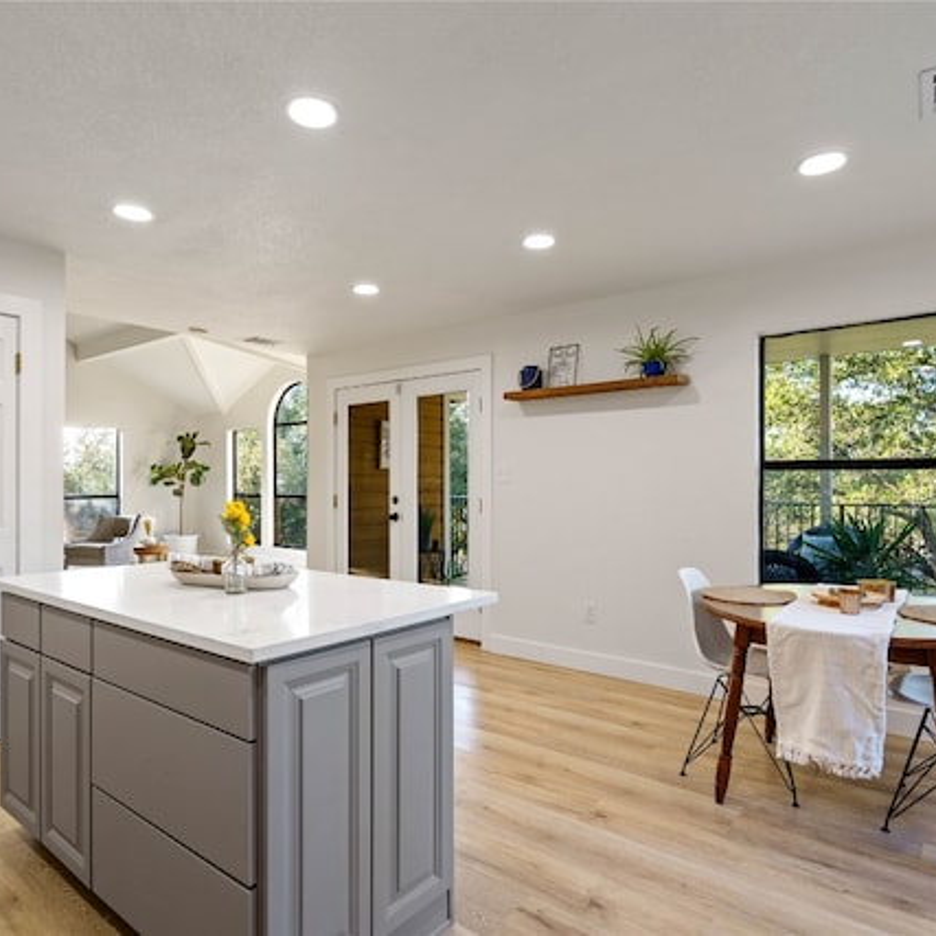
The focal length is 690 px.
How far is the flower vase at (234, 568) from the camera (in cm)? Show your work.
Edge pixels: (233, 548), (235, 594)
True size ~ 14.1 cm
Size in the image = sqrt((235 - 233)**2 + (594 - 548)**2) = 46 px
Distance = focal length * true size / size in the image = 690 * 14.1 / 46 = 211.5 cm
